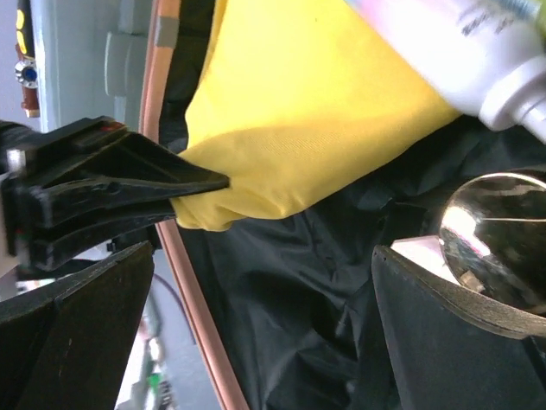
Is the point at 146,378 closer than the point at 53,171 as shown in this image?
No

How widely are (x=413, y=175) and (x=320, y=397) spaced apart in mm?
194

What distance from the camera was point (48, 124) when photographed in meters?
0.558

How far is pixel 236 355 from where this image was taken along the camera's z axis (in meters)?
0.350

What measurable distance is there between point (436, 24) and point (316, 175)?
4.22 inches

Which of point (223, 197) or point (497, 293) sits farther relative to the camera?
point (223, 197)

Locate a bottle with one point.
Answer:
[456, 49]

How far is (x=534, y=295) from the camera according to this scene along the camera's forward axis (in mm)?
136

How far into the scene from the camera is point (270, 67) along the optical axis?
12.61 inches

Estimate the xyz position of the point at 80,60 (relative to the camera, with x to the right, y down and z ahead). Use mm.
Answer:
(-266, -199, 515)

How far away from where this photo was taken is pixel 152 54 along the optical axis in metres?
0.403

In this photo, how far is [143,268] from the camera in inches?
5.43

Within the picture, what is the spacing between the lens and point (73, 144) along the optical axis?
0.234 meters

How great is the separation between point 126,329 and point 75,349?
3.0 cm

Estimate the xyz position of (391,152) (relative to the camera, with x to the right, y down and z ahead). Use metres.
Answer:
(0.074, -0.032, 0.232)

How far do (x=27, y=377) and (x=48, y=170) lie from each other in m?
0.166

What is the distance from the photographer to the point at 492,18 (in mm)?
158

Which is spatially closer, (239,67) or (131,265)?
(131,265)
